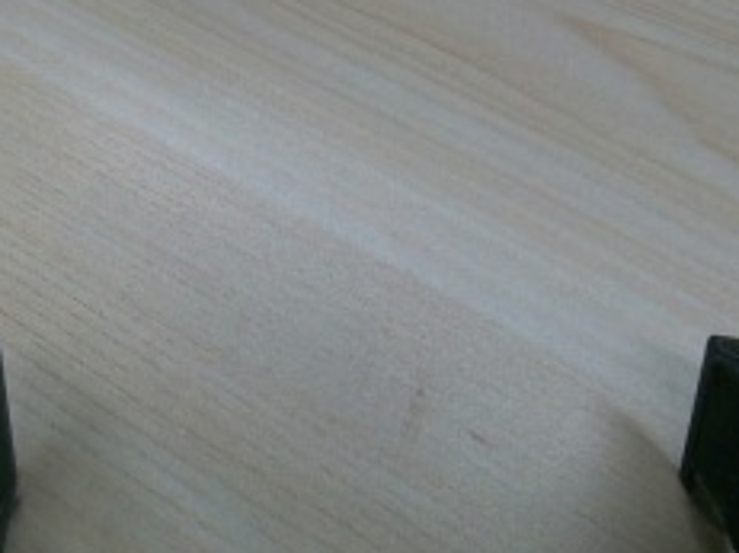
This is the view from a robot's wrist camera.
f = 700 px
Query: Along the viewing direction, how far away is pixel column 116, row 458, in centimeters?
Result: Roughly 9.4 cm from the viewpoint.
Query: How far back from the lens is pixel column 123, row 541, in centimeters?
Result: Pixel column 123, row 541 sits about 8.9 cm away.
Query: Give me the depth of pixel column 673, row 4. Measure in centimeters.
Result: It's roughly 15.4 cm from the lens.
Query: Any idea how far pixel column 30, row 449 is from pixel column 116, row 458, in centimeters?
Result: ~1.3 cm
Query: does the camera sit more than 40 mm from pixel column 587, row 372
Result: yes
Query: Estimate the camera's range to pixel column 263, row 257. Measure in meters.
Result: Close to 0.113 m.
